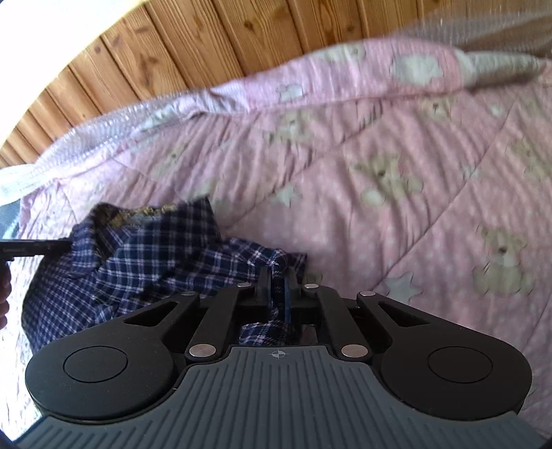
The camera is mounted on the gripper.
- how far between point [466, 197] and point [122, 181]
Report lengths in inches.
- 15.8 inches.
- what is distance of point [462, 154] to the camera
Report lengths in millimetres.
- 181 millimetres.
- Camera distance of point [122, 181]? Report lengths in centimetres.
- 31.0 centimetres.
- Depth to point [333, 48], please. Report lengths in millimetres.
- 216 millimetres.
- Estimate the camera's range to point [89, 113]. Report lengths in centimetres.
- 28.9 centimetres.
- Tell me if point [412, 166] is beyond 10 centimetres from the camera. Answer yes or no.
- Yes.
